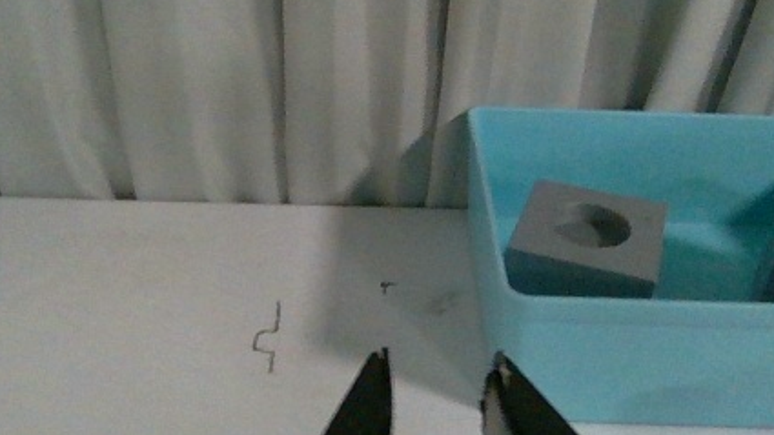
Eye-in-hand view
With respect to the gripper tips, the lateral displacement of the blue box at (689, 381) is 17.9 cm right.
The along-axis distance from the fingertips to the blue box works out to 22.8 cm.
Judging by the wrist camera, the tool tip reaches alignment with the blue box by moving down.
